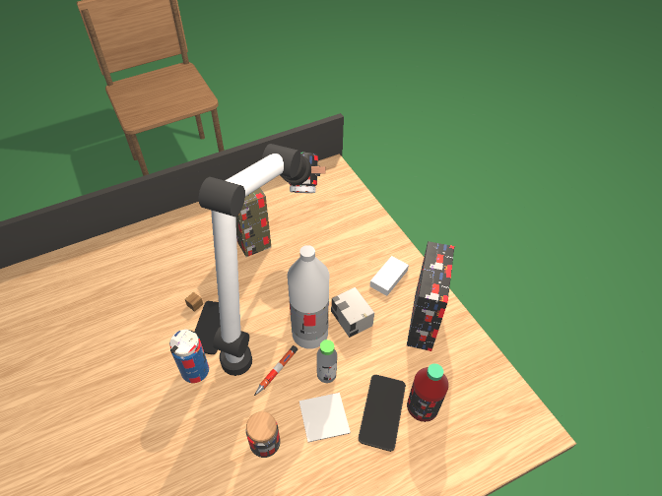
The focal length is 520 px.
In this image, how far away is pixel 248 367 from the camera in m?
1.194

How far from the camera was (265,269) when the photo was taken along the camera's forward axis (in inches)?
54.88

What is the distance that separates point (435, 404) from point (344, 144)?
2.005m

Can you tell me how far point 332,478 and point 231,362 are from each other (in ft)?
1.074

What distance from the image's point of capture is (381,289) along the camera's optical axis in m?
1.339

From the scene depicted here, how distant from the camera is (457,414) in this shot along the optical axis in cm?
114.9

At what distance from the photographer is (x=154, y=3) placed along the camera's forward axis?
7.464 feet

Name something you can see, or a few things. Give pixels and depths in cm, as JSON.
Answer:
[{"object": "jar", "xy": [189, 355], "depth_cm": 108.8}, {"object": "bottle", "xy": [326, 362], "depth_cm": 111.6}, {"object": "box", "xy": [389, 276], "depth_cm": 135.4}]

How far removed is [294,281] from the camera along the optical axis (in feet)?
3.503

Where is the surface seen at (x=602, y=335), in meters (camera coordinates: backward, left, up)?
(-2.125, -1.055, -0.341)

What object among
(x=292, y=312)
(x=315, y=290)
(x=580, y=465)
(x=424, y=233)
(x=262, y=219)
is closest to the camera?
(x=315, y=290)

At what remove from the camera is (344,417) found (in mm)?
1133

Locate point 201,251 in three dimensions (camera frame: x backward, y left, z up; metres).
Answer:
(-1.430, 0.359, -0.010)

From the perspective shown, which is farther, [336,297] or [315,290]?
[336,297]

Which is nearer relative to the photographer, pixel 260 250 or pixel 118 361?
pixel 118 361

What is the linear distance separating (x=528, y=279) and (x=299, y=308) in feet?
4.874

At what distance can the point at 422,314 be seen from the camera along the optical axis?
1142mm

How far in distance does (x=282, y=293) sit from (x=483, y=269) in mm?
1257
